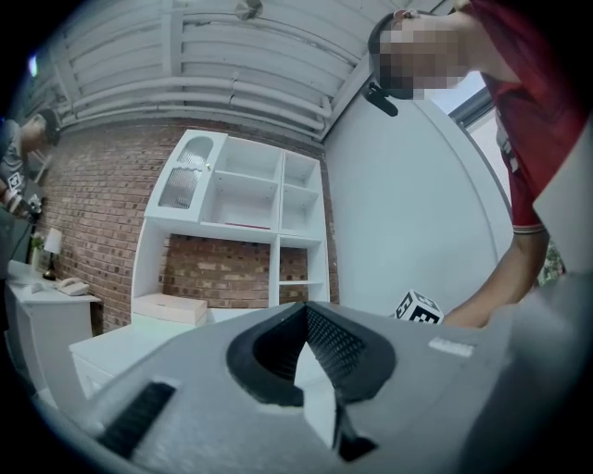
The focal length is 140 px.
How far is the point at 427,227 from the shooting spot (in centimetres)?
57.5

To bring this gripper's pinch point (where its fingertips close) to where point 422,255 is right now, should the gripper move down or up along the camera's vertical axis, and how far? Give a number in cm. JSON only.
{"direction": "down", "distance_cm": 5.5}

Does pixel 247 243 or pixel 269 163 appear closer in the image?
pixel 247 243

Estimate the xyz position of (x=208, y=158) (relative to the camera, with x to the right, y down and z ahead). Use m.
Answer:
(-0.533, -0.447, 0.672)

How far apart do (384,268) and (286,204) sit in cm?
82.6

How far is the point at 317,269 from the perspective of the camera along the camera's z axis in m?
0.866

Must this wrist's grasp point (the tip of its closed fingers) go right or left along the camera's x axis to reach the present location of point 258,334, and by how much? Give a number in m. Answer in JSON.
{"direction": "left", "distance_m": 0.030}

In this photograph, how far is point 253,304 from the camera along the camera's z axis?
856 millimetres

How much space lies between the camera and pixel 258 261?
37.51 inches

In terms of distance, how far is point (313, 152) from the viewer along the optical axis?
5.078 ft

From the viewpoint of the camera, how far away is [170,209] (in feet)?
1.739

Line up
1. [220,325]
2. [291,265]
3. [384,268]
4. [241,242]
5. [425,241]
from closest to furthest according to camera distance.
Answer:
1. [220,325]
2. [425,241]
3. [384,268]
4. [241,242]
5. [291,265]

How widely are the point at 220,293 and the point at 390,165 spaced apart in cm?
141.9

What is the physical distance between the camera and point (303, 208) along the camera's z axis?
113.2 cm

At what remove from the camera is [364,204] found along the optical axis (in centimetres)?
100.4

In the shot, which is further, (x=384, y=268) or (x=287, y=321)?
(x=384, y=268)

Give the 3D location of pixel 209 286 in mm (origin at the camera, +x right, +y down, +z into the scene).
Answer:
(-575, 331, 781)

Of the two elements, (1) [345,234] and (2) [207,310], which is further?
(1) [345,234]

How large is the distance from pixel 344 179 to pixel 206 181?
1130 millimetres

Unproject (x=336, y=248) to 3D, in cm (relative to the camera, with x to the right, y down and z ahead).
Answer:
(34.2, 12.3, 125.0)

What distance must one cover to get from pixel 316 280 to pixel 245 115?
1669 millimetres

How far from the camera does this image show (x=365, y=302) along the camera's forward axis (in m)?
0.883

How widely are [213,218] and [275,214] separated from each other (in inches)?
16.93

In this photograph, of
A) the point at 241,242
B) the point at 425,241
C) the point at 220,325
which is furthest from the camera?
the point at 241,242

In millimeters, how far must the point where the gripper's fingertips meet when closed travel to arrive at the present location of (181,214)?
738

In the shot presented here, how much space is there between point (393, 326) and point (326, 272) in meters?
0.751

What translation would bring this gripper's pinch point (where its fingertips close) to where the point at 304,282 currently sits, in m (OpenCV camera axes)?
(0.019, 0.202, 0.613)
